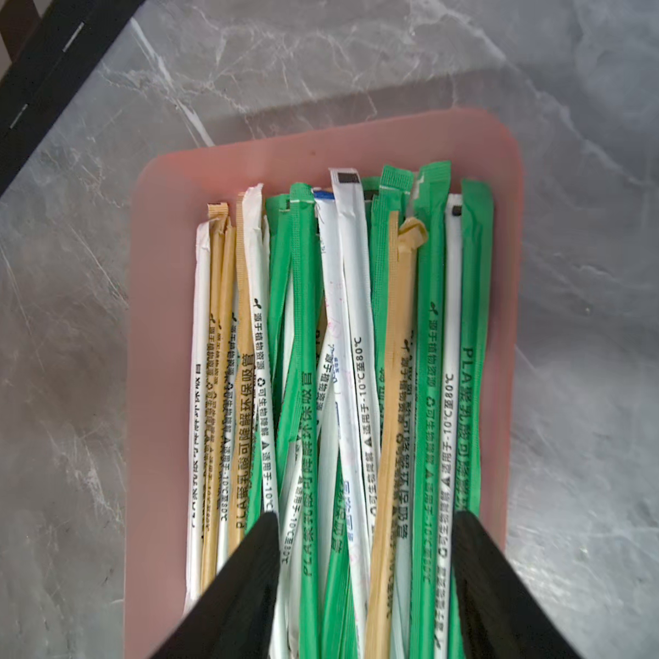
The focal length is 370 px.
How far forward, along the gripper's axis, is the green straw located at (434, 188) from the tips of the jaws, in millimetres? ~106 mm.
How far do I shift left or right to line up with the green straw located at (434, 188), in millimetres? 28 mm to the right.
In the wrist camera, up or down from the end effector centerline, how far is the green straw located at (434, 188), in millimetres? 65 mm up.
